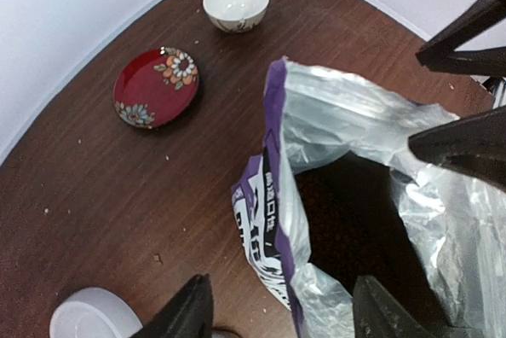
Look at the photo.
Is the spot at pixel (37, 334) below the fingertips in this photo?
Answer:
Yes.
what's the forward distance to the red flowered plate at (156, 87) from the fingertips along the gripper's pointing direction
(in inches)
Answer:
Approx. 15.3 inches.
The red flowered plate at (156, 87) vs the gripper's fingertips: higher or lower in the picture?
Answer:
The red flowered plate at (156, 87) is higher in the picture.
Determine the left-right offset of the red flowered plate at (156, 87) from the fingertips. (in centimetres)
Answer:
Around 21.8 centimetres to the left.
